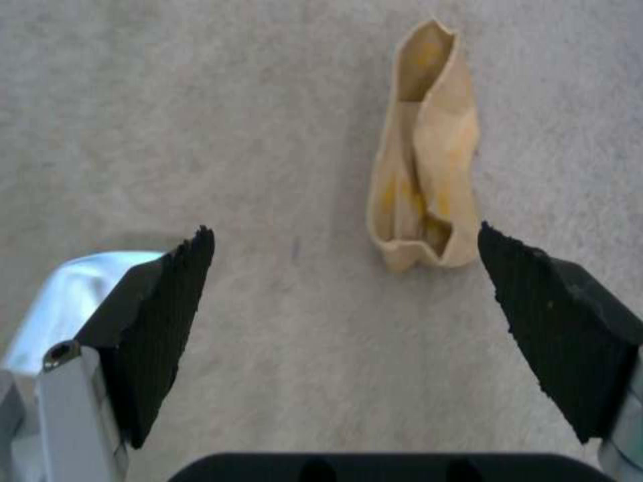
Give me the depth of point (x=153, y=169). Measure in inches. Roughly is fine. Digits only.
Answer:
12
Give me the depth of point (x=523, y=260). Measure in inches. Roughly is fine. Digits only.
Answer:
4
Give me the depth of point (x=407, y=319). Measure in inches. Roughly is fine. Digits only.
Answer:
12
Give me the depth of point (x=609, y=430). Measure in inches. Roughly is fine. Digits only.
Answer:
3
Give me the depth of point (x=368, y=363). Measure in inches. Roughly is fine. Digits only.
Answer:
11
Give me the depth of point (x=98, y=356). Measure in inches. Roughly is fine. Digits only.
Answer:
3
